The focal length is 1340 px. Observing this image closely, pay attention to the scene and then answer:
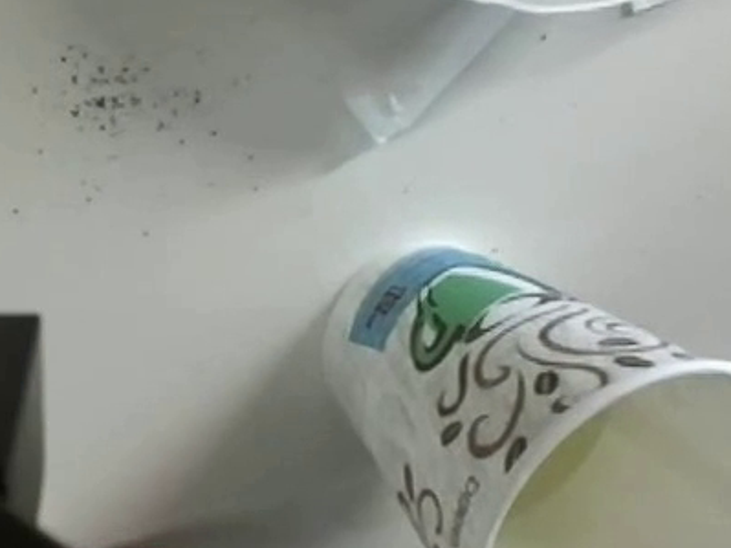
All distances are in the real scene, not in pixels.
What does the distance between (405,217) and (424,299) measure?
0.116 ft

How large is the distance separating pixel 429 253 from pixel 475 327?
0.158 feet

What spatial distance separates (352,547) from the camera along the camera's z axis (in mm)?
419

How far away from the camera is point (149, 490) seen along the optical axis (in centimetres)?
38.1

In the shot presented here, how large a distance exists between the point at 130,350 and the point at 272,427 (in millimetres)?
52

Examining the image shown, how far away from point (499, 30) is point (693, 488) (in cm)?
12.9

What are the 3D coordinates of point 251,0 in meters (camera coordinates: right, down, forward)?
(-0.029, -0.069, 0.338)

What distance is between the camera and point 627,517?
37.1 cm

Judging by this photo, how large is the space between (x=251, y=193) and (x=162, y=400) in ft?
0.209

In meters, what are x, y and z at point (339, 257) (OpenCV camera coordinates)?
(-0.008, -0.005, 0.378)

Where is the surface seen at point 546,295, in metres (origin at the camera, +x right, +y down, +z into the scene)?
(0.043, 0.005, 0.343)

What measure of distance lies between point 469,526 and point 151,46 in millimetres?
138

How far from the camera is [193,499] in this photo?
388 millimetres

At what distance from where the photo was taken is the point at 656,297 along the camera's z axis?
430 mm

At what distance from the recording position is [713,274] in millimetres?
436

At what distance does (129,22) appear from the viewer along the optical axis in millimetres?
327

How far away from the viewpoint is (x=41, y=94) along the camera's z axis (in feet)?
1.064

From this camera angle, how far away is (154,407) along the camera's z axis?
0.371 metres
